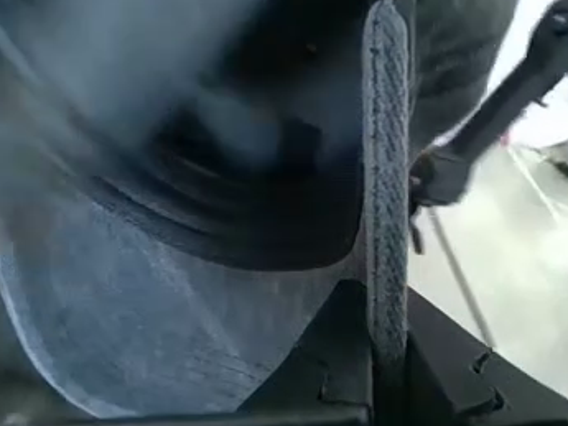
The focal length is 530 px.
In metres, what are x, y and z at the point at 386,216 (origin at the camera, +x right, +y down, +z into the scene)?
(0.015, 0.000, 0.077)

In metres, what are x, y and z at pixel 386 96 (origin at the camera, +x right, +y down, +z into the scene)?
(0.014, -0.016, 0.073)

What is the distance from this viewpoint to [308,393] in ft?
0.21

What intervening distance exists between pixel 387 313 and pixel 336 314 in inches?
0.42

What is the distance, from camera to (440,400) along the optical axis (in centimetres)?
6.6

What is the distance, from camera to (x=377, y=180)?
76mm

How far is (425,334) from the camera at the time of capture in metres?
0.08

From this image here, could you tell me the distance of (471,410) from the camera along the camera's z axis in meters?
0.06

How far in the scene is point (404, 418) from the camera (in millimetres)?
83

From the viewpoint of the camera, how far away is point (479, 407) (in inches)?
2.32

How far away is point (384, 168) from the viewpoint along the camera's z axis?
7.6 cm

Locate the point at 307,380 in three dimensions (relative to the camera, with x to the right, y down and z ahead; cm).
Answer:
(0.3, 2.1, 6.6)

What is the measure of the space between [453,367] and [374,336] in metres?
0.01

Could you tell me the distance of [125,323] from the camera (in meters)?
0.16
